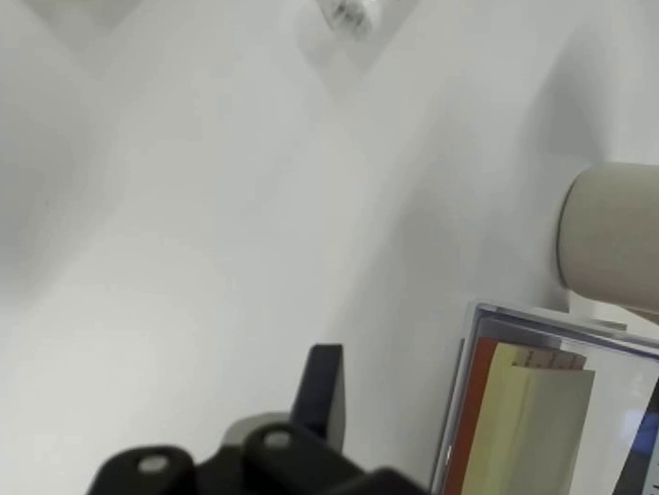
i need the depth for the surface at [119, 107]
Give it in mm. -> approx. 180 mm
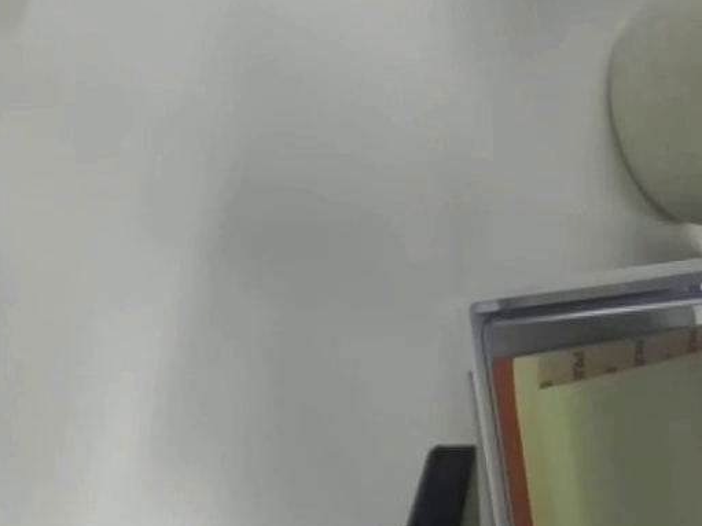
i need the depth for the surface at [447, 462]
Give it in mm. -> approx. 146 mm
